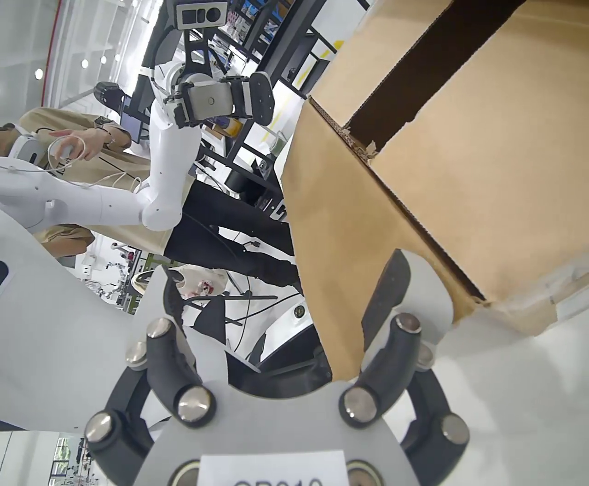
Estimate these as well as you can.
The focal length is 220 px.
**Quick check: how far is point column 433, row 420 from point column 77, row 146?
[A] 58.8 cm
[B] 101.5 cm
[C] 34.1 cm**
B

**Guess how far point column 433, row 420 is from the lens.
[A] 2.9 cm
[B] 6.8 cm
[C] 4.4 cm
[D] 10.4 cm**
B

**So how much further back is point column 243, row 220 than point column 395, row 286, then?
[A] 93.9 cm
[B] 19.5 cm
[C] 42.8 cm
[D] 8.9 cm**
A

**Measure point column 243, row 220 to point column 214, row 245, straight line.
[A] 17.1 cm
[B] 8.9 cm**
A

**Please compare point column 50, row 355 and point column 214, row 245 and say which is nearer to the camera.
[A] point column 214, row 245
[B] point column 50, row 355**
B

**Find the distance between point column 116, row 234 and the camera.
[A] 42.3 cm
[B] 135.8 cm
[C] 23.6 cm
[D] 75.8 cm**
D

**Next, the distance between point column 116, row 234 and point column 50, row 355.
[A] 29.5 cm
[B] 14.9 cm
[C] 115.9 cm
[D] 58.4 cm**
D

